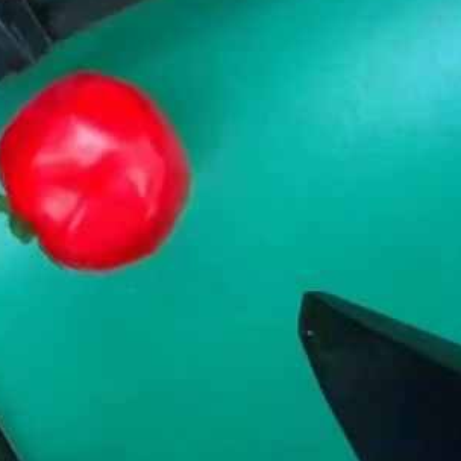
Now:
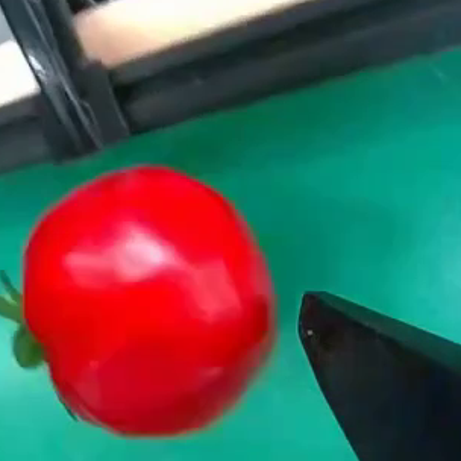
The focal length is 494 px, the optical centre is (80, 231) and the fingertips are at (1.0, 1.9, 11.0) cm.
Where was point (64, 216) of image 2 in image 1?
[22, 126]
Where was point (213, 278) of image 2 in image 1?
[142, 151]
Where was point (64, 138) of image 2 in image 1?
[2, 59]
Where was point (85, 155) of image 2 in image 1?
[22, 70]
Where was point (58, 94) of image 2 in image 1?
out of view
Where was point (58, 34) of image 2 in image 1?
out of view
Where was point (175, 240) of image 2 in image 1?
[110, 130]
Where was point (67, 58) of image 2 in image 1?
out of view
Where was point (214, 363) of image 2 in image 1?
[153, 209]
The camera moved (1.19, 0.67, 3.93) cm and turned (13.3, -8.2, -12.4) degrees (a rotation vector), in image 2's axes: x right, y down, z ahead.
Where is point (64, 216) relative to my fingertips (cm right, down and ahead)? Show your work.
In image 1: (22, 126)
Lens distortion: small
Without the rotation = (22, 126) rotated by (-13.3, 8.2, 12.4) degrees = (104, 240)
Parallax in x = 104 - 64 = 40 px
Pixels from centre = 104 - 80 = 24 px
Depth = (focal length * move right - pixels from centre * move ahead) / parallax = (494 * 1.19 - 24 * 3.93) / 40 = (587.86 - 94.32) / 40 = 493.54 / 40 = 12.3 cm
Right of the camera = (x - centre x) * depth / focal length = (64 - 80) * 12.3 / 494 = -0.4 cm
Down from the camera = (y - centre y) * depth / focal length = (216 - 231) * 12.3 / 494 = -0.4 cm
From the fingertips = (right, down, depth) - fingertips = (-0.4, -0.4, 12.3) - (1.0, 1.9, 11.0) = (-1.4, -2.3, 1.3) cm
Would closing now pinch that exact spot? no
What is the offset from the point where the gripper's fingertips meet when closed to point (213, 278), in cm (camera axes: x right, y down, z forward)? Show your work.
In image 1: (142, 151)
Lens distortion: small
Without the rotation = (142, 151) rotated by (-13.3, 8.2, 12.4) degrees = (218, 288)
Parallax in y = 288 - 278 = 10 px
Pixels from centre = 288 - 231 = 57 px
Depth = (focal length * move down - pixels from centre * move ahead) / parallax = (494 * 0.67 - 57 * 3.93) / 10 = (330.98 - 224.01) / 10 = 106.97 / 10 = 10.7 cm
Right of the camera = (x - centre x) * depth / focal length = (213 - 80) * 10.7 / 494 = 2.9 cm
Down from the camera = (y - centre y) * depth / focal length = (278 - 231) * 10.7 / 494 = 1.0 cm
From the fingertips = (right, down, depth) - fingertips = (2.9, 1.0, 10.7) - (1.0, 1.9, 11.0) = (1.9, -0.9, -0.3) cm
Would closing now pinch that exact spot? yes
